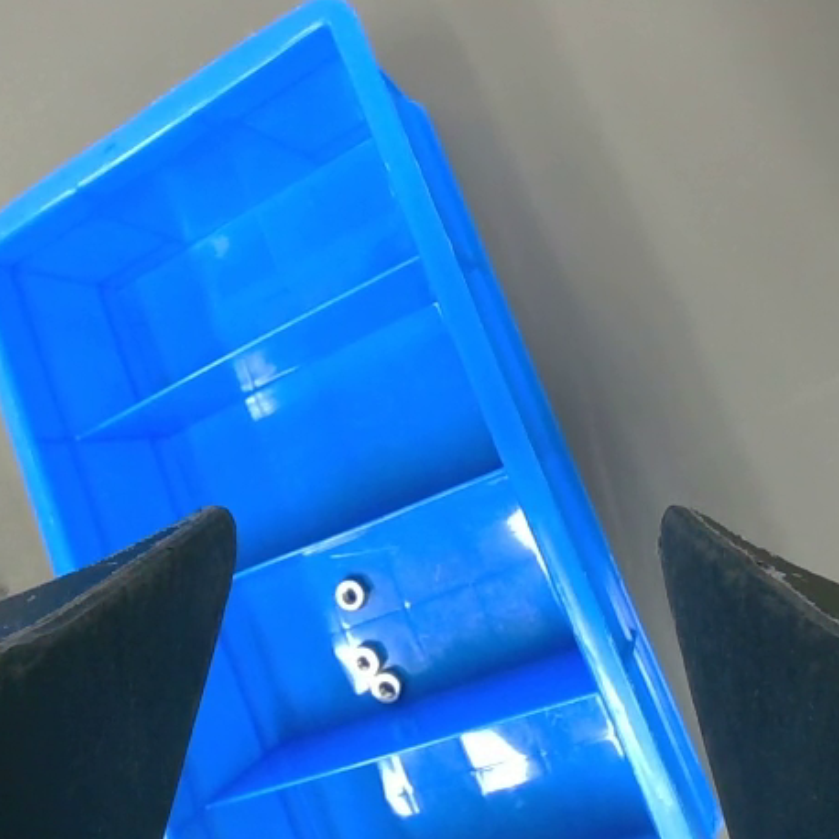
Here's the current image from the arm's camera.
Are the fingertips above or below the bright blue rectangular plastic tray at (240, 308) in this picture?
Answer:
below
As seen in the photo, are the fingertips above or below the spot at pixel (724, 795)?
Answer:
above
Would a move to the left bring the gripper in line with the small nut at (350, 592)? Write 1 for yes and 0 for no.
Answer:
1
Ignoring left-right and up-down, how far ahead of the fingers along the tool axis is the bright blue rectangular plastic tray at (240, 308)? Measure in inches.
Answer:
7.4 in
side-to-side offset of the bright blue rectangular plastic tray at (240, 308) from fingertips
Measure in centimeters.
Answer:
10.4 cm to the left
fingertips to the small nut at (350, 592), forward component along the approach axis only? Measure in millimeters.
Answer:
73 mm
